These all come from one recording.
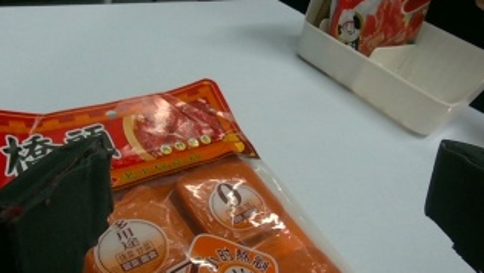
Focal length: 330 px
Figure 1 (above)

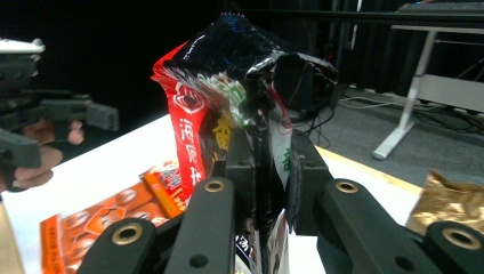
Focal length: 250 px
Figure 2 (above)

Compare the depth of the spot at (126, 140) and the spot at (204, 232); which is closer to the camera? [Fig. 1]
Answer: The spot at (204, 232) is nearer.
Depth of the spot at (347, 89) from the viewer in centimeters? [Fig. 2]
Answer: Its depth is about 215.4 cm.
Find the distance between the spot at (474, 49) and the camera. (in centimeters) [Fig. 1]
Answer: 43.1 cm, roughly.
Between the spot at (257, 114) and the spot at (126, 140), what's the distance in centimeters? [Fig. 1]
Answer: They're about 13.8 cm apart.
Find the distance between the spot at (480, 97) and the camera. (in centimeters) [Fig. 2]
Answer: Maybe 124.7 cm.
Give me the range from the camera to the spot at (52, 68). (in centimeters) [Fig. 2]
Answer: Roughly 101.1 cm.
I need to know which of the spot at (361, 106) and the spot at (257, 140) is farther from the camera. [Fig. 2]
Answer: Probably the spot at (361, 106).
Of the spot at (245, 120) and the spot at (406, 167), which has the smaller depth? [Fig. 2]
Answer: Pretty sure it's the spot at (245, 120).
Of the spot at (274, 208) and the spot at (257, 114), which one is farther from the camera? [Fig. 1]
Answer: The spot at (257, 114) is more distant.
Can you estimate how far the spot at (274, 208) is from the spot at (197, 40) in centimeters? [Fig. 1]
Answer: Estimated: 28.4 cm.
